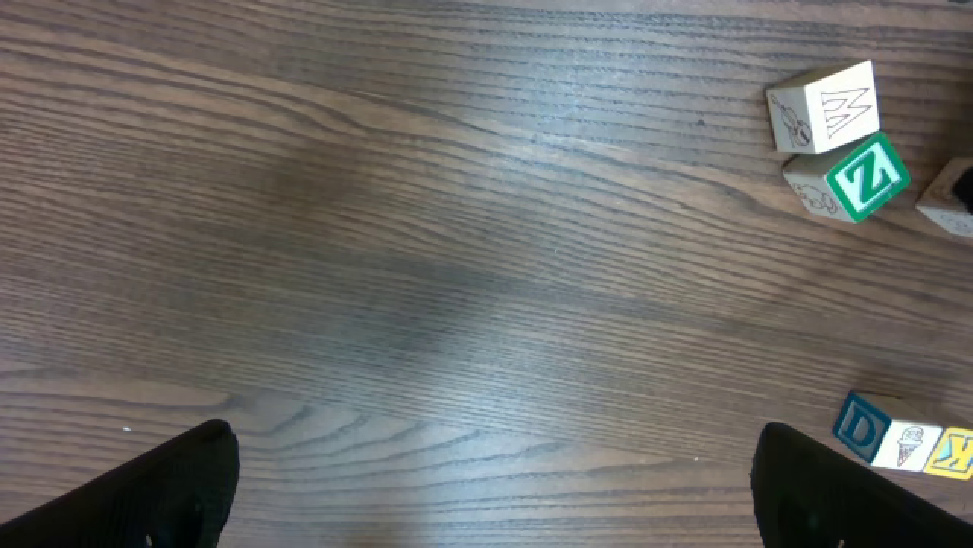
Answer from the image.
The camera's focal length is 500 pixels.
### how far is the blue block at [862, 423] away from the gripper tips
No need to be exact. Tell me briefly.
11 in away.

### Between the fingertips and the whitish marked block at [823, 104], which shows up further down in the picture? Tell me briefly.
In the picture, the fingertips appear further down.

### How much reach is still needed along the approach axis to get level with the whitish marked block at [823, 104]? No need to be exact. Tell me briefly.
6 in.

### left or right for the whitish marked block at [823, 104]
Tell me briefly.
From what I can see, right.

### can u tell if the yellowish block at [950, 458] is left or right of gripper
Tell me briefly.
Right.

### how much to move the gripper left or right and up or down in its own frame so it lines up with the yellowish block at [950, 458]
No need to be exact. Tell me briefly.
The gripper should go 10 in right and 5 in down.

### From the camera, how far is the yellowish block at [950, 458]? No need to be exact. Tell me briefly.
I'd estimate 10 in.

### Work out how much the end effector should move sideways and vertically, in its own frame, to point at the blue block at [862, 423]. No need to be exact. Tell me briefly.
Go 8 in right and 5 in down.

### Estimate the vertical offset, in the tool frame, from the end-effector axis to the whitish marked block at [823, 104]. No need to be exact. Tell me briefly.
It's 2 in up in the gripper's frame.

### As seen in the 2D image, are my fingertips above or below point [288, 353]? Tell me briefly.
The fingertips appear below point [288, 353] in the 2D image.

